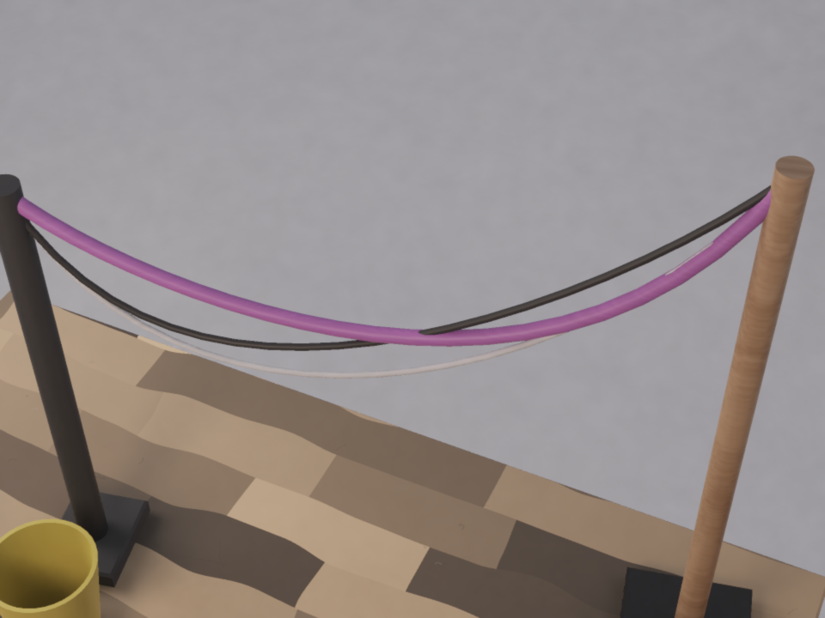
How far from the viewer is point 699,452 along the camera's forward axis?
6.723 feet

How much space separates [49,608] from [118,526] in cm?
13.7

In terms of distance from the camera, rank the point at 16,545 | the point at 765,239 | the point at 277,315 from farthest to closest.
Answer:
the point at 16,545, the point at 277,315, the point at 765,239

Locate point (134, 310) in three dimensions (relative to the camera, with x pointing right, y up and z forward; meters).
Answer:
(-0.166, -0.001, 0.817)

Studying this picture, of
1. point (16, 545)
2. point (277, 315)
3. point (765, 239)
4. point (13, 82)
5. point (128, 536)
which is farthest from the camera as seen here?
point (13, 82)

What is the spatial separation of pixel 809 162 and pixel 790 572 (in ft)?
1.401

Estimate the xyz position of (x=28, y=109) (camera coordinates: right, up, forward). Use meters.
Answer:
(-0.758, 0.395, 2.703)

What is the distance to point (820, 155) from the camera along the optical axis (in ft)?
8.469

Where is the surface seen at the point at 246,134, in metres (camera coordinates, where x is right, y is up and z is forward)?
(-0.321, 0.337, 2.639)

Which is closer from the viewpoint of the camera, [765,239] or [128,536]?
[765,239]

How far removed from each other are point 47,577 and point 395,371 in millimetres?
311

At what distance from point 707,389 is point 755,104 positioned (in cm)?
80.2

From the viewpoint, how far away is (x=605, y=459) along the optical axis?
2.040 metres

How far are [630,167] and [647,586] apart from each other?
5.534 ft

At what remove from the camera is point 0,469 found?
1051mm

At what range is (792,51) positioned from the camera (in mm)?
2841

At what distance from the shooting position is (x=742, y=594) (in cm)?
94.7

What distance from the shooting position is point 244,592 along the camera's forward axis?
3.176ft

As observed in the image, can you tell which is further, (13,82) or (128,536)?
(13,82)

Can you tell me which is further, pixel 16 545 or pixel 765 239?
pixel 16 545

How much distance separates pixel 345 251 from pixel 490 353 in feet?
5.336

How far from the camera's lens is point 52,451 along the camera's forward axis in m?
1.065

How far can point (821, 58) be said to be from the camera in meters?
2.821
